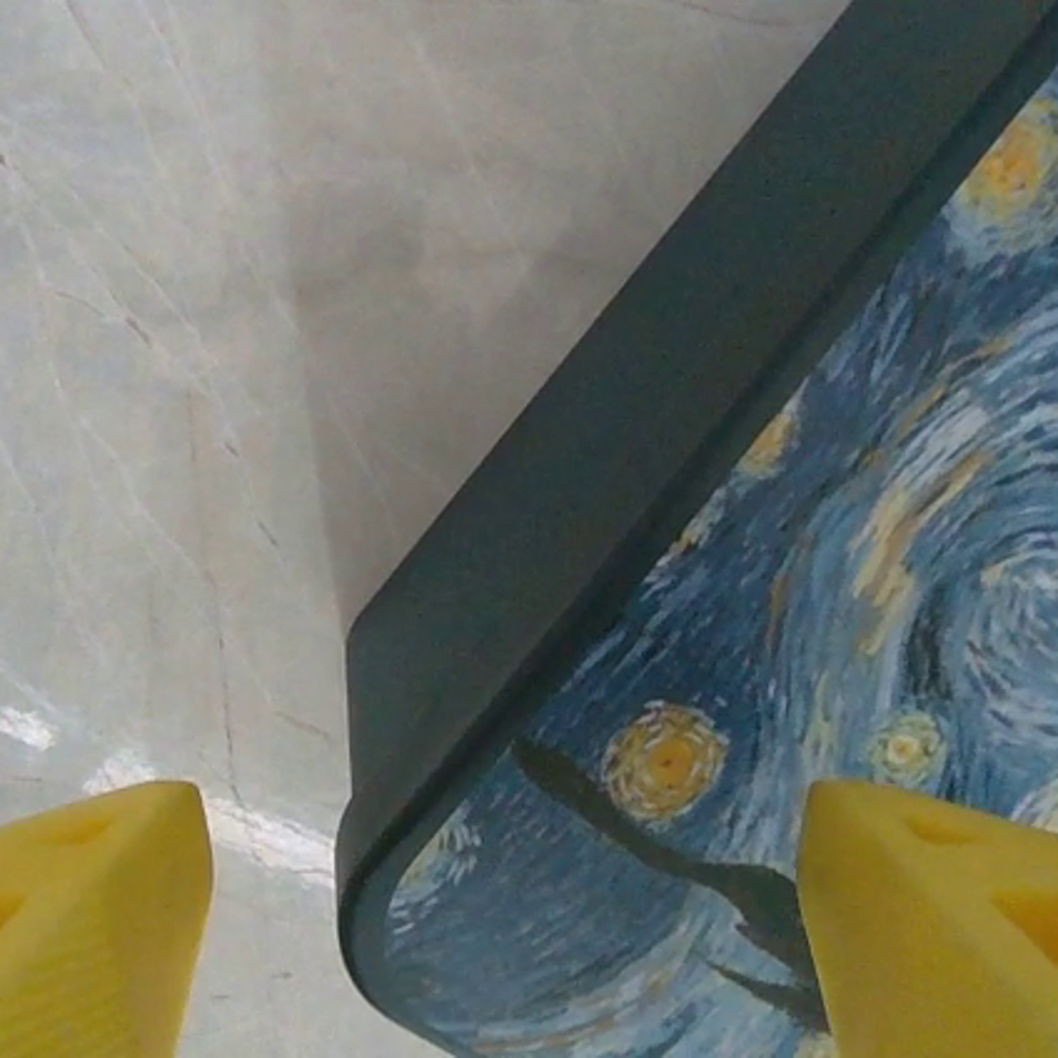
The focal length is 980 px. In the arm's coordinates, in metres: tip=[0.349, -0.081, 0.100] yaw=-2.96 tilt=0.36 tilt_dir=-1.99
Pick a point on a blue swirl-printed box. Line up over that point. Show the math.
Blue swirl-printed box: at (961, 487)
Spot straight below the gripper: (500, 820)
Error right in the picture ≈ 0.049 m
Error up in the picture ≈ 0.031 m
Picture right, in the arm's axes = (cos(yaw), sin(yaw)) = (cos(-2.96), sin(-2.96)) = (-0.984, -0.181)
Picture up, in the arm's axes = (-sin(yaw), cos(yaw)) = (0.181, -0.984)
Move = error right × picture right + error up × picture up = 0.049 × (-0.984, -0.181) + 0.031 × (0.181, -0.984) = (-0.043, -0.039) m
Goal = tip + move = (0.349, -0.081) + (-0.043, -0.039) = (0.306, -0.120) m
Distance to move = √((-0.043)² + (-0.039)²) = 0.058 m
Lined up already (within 0.02 m)? 0.058 ≥ 0.02, so no
